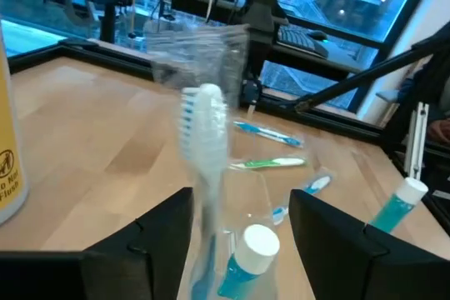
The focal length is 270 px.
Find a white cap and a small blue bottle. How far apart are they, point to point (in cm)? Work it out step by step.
White cap: at (258, 245), depth ≈ 15.7 cm
Small blue bottle: at (412, 190), depth ≈ 27.8 cm
Offset across the image ≈ 18.0 cm
Depth offset = 27.8 - 15.7 = 12.1 cm
Distance = √(offset across the image² + depth offset²) = √(18.0² + 12.1²) = 21.7 cm
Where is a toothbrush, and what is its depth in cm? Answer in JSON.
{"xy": [247, 127], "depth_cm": 48.8}
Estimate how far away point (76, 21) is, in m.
2.464
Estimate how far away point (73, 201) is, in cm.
26.9
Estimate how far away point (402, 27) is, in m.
2.836
